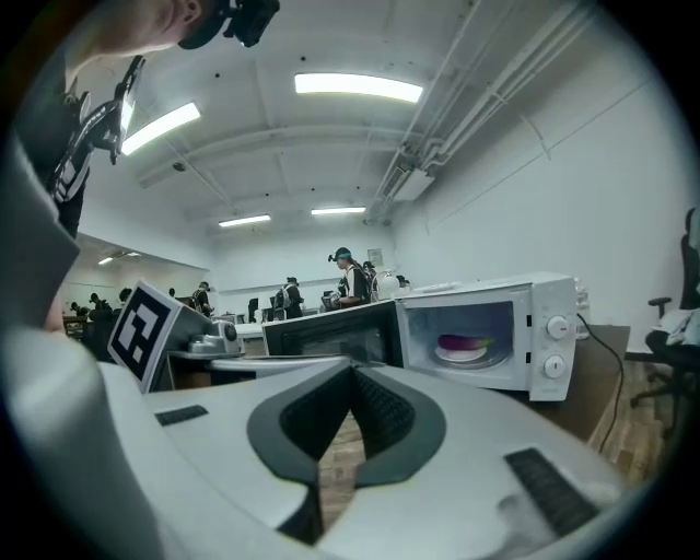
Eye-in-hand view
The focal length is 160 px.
The surface at (396, 163) is it farther from camera than the white plate seen at (463, 357)?
=> yes
What's the z-distance of the surface at (327, 336) from the camera? Measure in meters.
=> approximately 0.35 metres
Who's closer to the camera, the surface at (419, 195) or the surface at (456, 206)?
=> the surface at (456, 206)
What's the distance from my viewpoint to the surface at (401, 153)? Measure in meters.
=> approximately 2.28 metres
How far off is the surface at (213, 364) from whoever took this picture? Measure in meters.
=> approximately 0.08 metres
